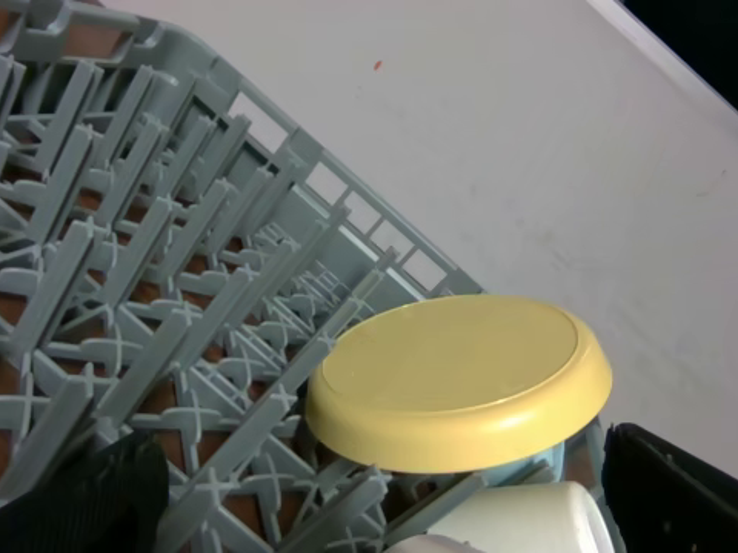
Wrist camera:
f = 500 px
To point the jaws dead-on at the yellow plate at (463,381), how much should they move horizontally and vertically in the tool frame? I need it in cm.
right by 4.4, then down by 9.2

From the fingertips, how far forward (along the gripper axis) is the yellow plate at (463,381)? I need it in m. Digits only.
0.140

